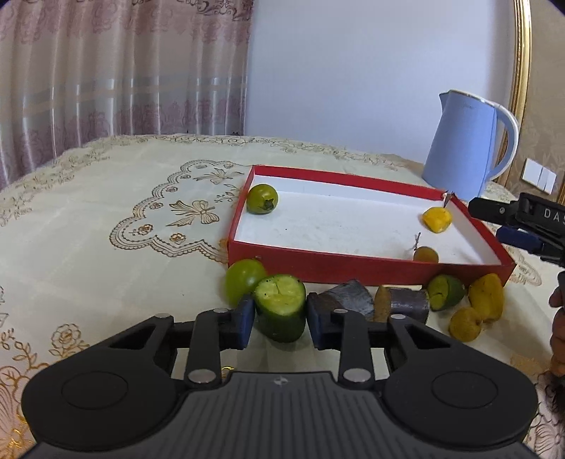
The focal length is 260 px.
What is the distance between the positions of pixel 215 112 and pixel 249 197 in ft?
3.57

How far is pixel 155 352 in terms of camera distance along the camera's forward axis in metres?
0.07

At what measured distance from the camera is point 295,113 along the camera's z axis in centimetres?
120.3

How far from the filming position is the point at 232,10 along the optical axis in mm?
921

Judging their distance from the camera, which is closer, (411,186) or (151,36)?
(411,186)

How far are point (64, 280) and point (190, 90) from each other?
1.07 metres

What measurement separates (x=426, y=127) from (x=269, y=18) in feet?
3.07

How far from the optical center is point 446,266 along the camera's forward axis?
0.655 feet

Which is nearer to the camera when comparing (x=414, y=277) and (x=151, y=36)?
(x=414, y=277)

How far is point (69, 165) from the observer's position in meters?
0.42

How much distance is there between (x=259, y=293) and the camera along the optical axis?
0.465 ft

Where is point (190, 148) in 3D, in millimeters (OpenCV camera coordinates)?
(-189, -184, 514)

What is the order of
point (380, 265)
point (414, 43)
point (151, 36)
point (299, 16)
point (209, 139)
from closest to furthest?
point (380, 265)
point (209, 139)
point (151, 36)
point (414, 43)
point (299, 16)

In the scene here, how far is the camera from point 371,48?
0.91m

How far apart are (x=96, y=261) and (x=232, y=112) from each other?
1263 mm

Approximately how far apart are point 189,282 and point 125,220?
13.5 centimetres

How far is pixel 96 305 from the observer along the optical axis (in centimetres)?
16.0

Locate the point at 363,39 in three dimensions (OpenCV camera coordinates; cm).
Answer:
(37.3, -87.8, 89.8)

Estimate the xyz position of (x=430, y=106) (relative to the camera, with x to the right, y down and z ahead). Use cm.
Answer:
(69.3, -59.2, 96.8)

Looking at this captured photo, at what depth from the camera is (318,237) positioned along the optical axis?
0.27 m

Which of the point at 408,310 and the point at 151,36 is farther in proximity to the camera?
the point at 151,36

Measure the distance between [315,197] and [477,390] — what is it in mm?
322

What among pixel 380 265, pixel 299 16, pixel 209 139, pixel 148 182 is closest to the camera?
pixel 380 265
